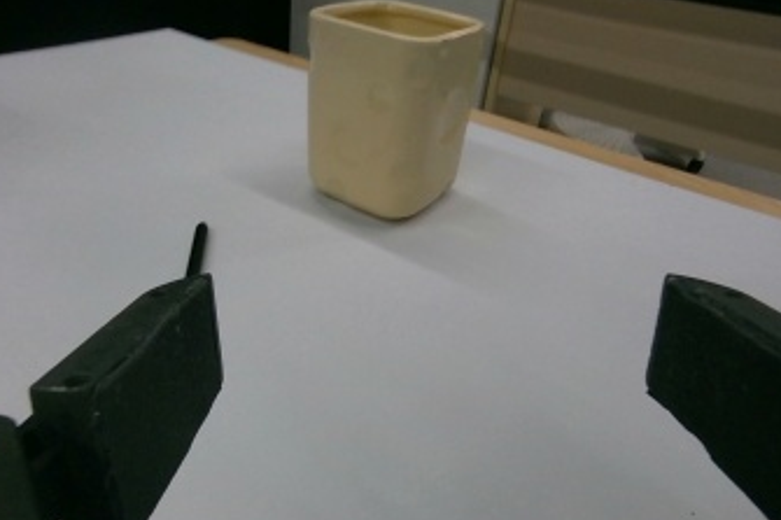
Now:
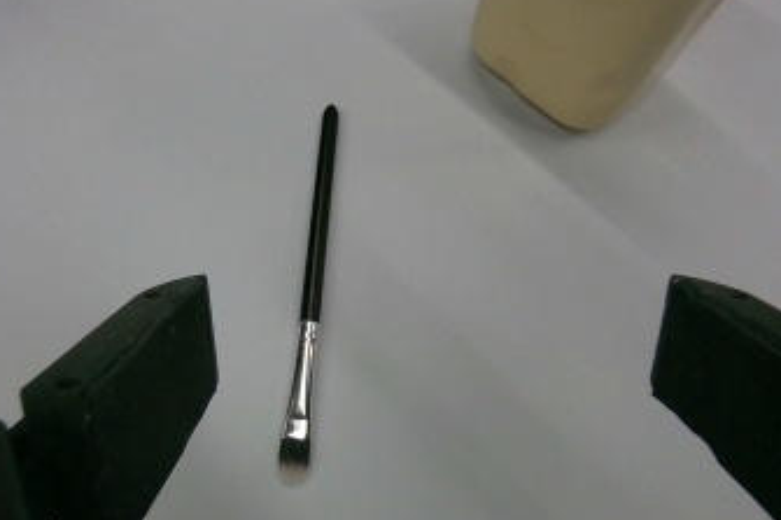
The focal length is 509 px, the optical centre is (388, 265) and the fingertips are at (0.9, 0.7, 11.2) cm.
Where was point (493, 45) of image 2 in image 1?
[322, 174]
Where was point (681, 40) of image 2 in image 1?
[442, 145]
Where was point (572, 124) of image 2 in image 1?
[390, 215]
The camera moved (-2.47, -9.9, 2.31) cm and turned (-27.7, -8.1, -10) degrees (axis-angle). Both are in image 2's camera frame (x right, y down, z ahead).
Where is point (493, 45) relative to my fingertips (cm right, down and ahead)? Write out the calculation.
Same point in image 1: (322, 174)
Lens distortion: small
With the camera's turn undone = (322, 174) rotated by (27.7, 8.1, 10) degrees = (434, -134)
Disparity in y = -134 - 45 = -179 px
Pixels from centre = -134 - 265 = -399 px
Depth = (focal length × move down - pixels from centre × move ahead) / disparity = (509 × (-9.9) - (-399) × 2.31) / (-179) = (-5039.1 - (-921.69)) / (-179) = -4117.41 / (-179) = 23.0 cm
Right of the camera = (x - centre x) × depth / focal length = (493 - 388) × 23.0 / 509 = 4.7 cm
Down from the camera = (y - centre y) × depth / focal length = (45 - 265) × 23.0 / 509 = -9.9 cm
From the fingertips = (right, down, depth) - fingertips = (4.7, -9.9, 23.0) - (0.9, 0.7, 11.2) = (3.8, -10.6, 11.8) cm
Between the fingers? no
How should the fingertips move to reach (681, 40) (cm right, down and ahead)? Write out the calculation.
Same point in image 1: (442, 145)
Lens distortion: small
With the camera's turn undone = (442, 145) rotated by (27.7, 8.1, 10) degrees = (598, -162)
Disparity in y = -162 - 40 = -202 px
Pixels from centre = -162 - 265 = -427 px
Depth = (focal length × move down - pixels from centre × move ahead) / disparity = (509 × (-9.9) - (-427) × 2.31) / (-202) = (-5039.1 - (-986.37)) / (-202) = -4052.73 / (-202) = 20.1 cm
Right of the camera ≈ 11.8 cm
Down from the camera ≈ -8.9 cm
From the fingertips = (right, down, depth) - fingertips = (11.8, -8.9, 20.1) - (0.9, 0.7, 11.2) = (10.9, -9.6, 8.9) cm
Between the fingers? no
